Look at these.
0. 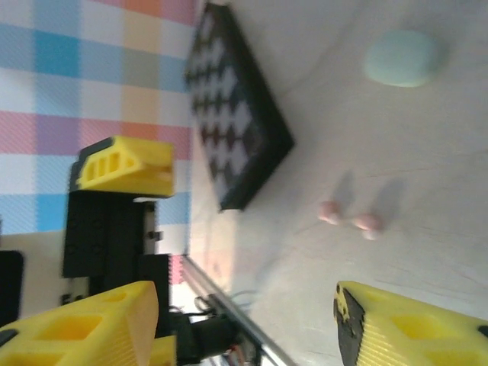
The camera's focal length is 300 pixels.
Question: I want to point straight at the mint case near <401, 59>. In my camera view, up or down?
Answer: Direction: up.

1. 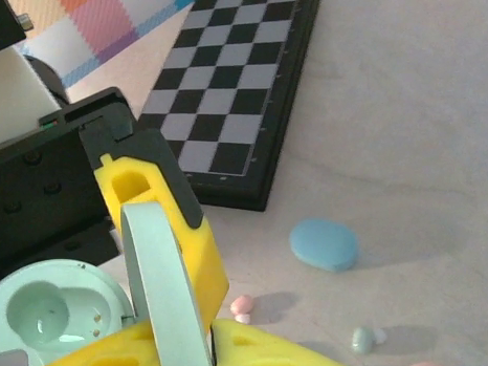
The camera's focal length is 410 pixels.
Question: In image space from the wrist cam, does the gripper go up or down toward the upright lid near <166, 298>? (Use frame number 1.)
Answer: Camera frame says up.

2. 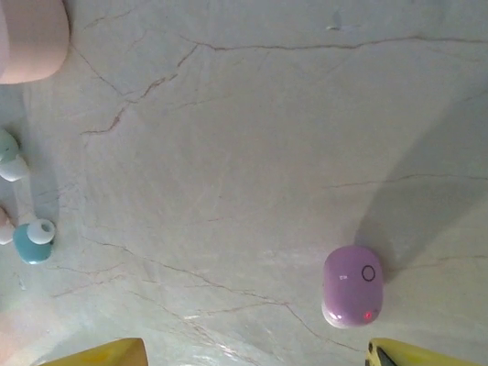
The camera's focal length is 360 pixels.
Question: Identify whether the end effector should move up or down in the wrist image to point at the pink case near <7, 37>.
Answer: Up, in the image.

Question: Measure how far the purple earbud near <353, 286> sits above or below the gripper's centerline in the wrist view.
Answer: 1.6 centimeters up relative to the gripper axis.

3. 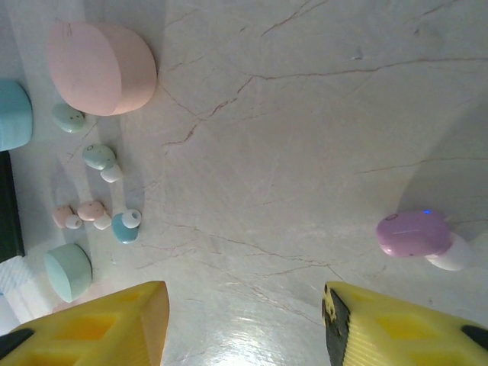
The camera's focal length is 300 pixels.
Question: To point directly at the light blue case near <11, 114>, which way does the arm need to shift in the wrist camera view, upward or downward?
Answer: Shift up, then it points at the light blue case near <11, 114>.

